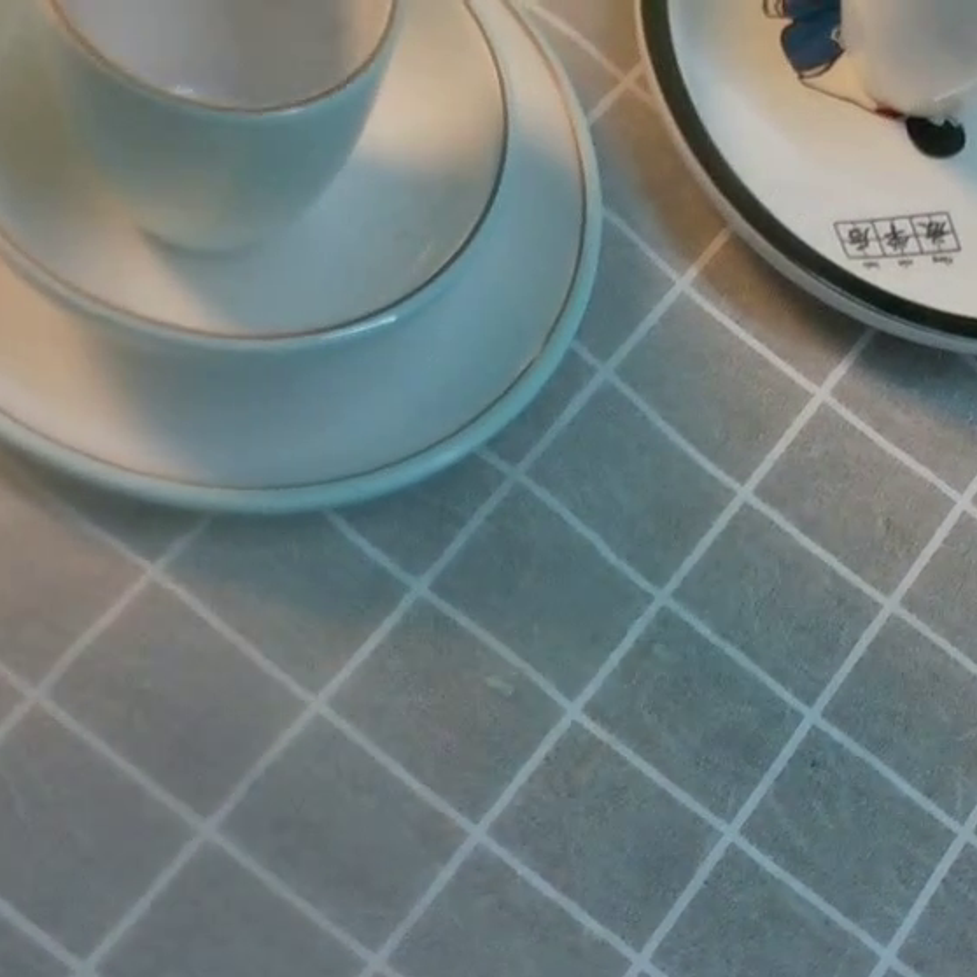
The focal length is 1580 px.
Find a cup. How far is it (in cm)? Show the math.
Location: (214, 84)
Edges: (74, 126), (363, 126)
Span in the image = 363 - 74 = 289 px
Real span ≈ 5.9 cm
Distance from the camera = focal length · real span / span in the image = 1580 · 5.9 / 289 = 32.3 cm
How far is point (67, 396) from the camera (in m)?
0.37
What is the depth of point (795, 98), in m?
0.45
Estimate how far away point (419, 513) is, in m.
0.39
